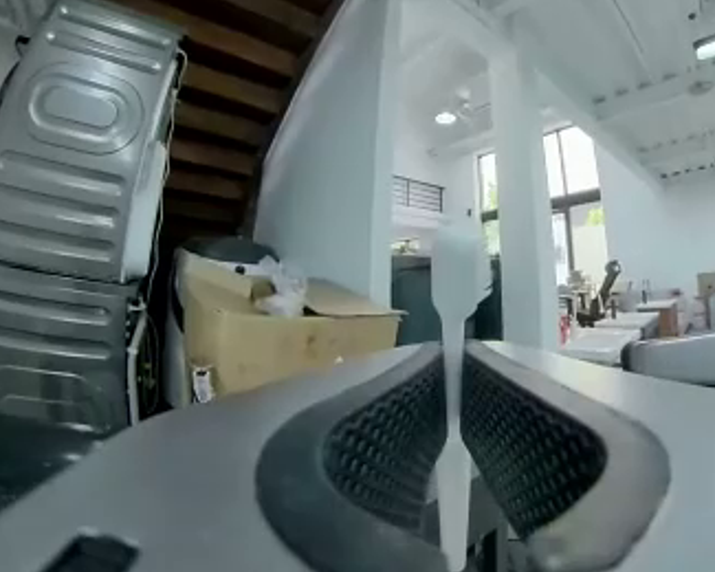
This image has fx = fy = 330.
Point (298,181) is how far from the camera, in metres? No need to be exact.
2.03 metres.
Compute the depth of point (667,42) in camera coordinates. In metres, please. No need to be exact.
1.33 metres.
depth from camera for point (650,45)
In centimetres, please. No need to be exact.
142 centimetres.
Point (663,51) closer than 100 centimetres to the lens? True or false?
False.
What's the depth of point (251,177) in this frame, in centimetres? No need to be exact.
245 centimetres.
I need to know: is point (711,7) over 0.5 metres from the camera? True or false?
True.
